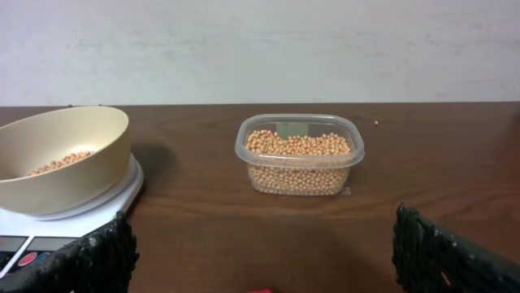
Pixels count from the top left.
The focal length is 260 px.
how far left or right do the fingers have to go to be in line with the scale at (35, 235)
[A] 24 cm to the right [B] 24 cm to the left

[B]

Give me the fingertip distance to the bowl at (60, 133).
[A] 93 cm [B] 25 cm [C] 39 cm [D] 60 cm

[C]

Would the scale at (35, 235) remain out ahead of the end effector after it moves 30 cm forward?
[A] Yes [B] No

[B]

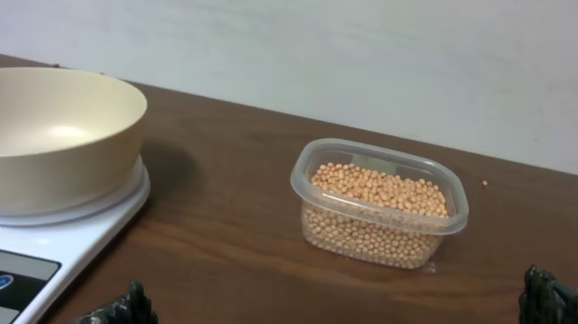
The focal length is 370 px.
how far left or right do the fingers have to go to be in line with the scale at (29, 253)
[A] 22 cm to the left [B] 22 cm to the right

[A]

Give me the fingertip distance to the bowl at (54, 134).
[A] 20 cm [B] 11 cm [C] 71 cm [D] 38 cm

[D]

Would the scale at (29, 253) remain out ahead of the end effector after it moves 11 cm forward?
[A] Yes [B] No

[A]

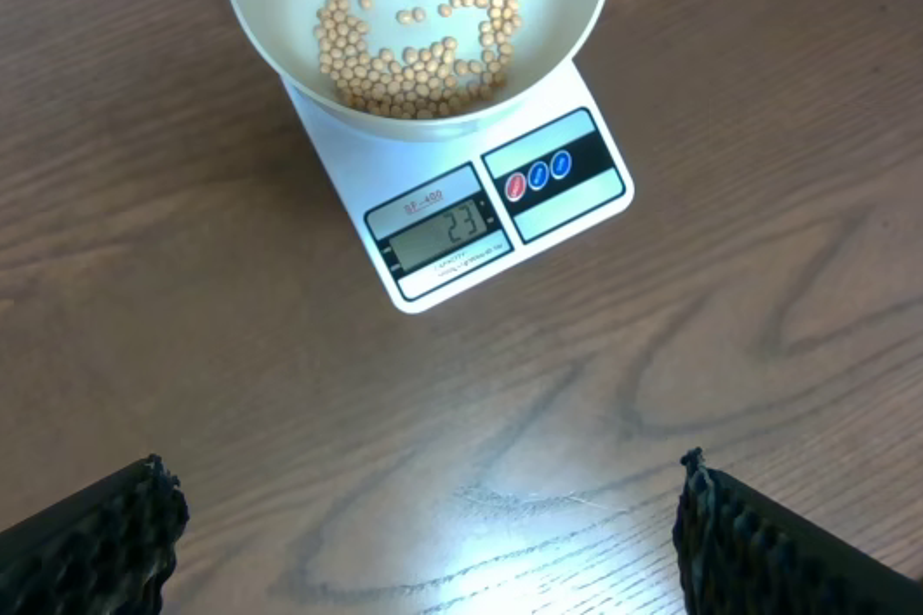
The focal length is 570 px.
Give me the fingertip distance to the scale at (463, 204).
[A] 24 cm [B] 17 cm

[A]

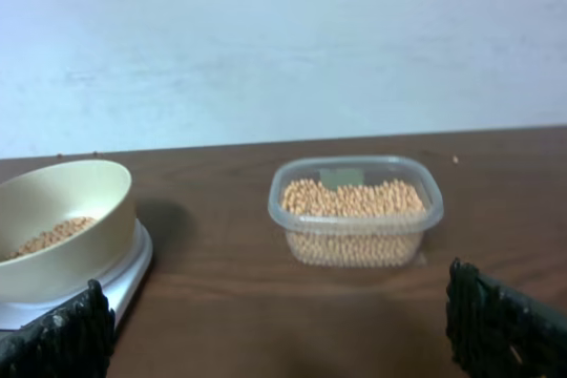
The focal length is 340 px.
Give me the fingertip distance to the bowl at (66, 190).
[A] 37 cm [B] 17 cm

[A]

